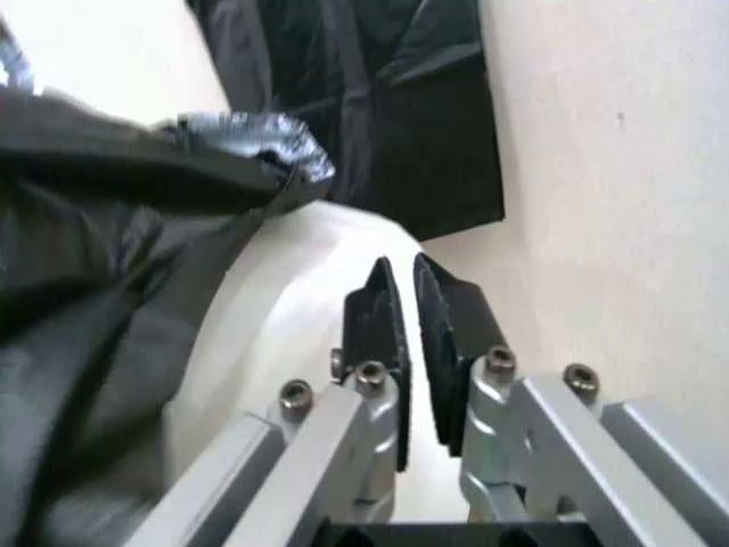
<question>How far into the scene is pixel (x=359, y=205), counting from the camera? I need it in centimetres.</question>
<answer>About 39 cm.</answer>
